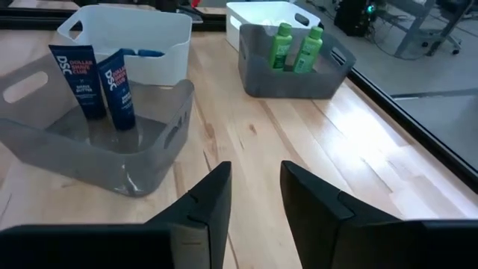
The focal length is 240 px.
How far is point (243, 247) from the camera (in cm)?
24.6
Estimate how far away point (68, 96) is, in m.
0.339
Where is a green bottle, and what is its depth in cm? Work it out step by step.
Location: (311, 45)
Endpoints: (300, 47), (318, 54)
Span in the image = sqrt((318 - 300)^2 + (54 - 47)^2) = 19 px
Physical span ≈ 3.6 cm
Distance = focal length * physical span / span in the image = 240 * 3.6 / 19 = 45.5 cm
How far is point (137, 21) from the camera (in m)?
0.462
